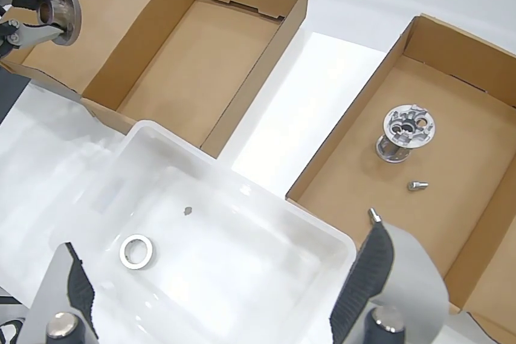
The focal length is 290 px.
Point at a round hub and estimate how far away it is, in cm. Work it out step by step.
Pixel: (407, 130)
Edges: (388, 113), (414, 149)
Size in pixels = √((414 − 388)² + (149 − 113)²) = 44 px
True size ≈ 5.4 cm
Distance from the camera = focal length × true size / size in pixels = 290 × 5.4 / 44 = 35.6 cm
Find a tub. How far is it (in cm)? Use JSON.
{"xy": [241, 179], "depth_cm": 33.3}
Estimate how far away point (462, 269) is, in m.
0.319
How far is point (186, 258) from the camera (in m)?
0.406
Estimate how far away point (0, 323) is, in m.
1.056
